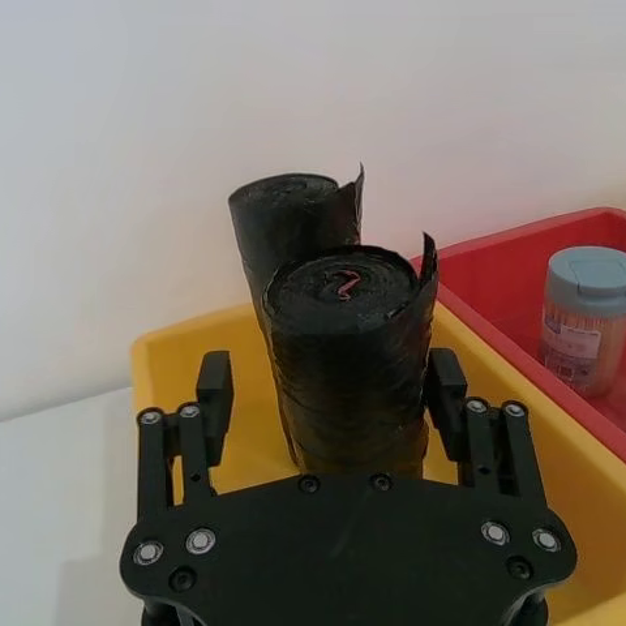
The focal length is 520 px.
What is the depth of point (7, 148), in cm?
30.5
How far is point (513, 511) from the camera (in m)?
0.09
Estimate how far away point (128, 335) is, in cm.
38.8
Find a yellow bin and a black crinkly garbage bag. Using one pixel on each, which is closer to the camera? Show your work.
Yellow bin: at (625, 514), depth ~ 18.7 cm
Black crinkly garbage bag: at (348, 309), depth ~ 13.5 cm
Depths: 13.5 < 18.7
Closer: black crinkly garbage bag
